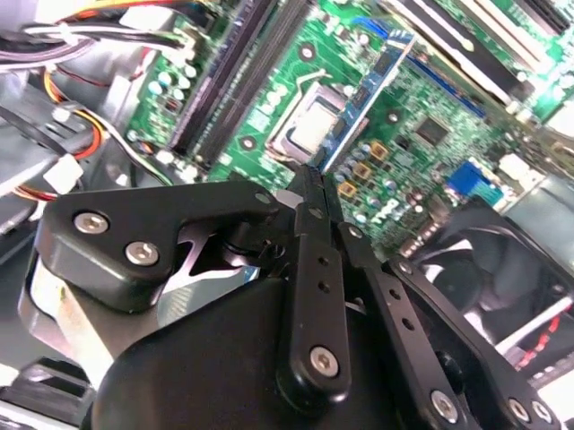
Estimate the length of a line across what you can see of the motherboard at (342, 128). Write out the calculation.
Physical size ≈ 26.4 cm
Opposite edges: (128, 128), (543, 128)
Apparent size = 543 - 128 = 415 px
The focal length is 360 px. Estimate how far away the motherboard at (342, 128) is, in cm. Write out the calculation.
Depth = focal length · physical size / apparent size = 360 · 26.4 / 415 = 22.9 cm
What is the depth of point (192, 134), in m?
0.253
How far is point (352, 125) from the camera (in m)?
0.178
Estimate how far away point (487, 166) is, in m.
0.264
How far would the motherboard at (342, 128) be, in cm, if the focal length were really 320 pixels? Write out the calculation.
Depth = focal length · physical size / apparent size = 320 · 26.4 / 415 = 20.4 cm
